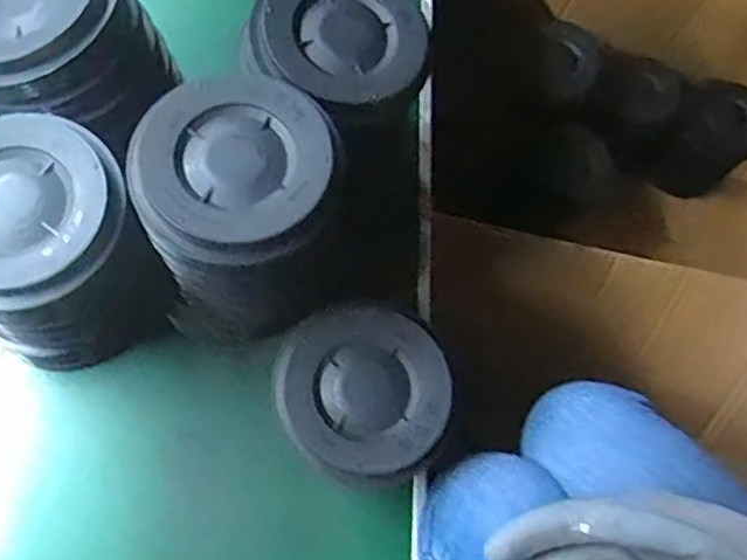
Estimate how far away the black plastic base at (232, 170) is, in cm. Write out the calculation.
Endpoints: (126, 170), (335, 170)
Physical size ≈ 12.0 cm
Size in the image = 335 − 126 = 209 px
Focal length ≈ 690 px
Distance from the camera = focal length × physical size ÷ size in the image = 690 × 12.0 ÷ 209 = 39.6 cm
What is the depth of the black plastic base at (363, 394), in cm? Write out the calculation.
Endpoints: (273, 394), (453, 394)
Physical size ≈ 11.9 cm
Size in the image = 453 − 273 = 180 px
Distance from the camera = focal length × physical size ÷ size in the image = 690 × 11.9 ÷ 180 = 45.6 cm
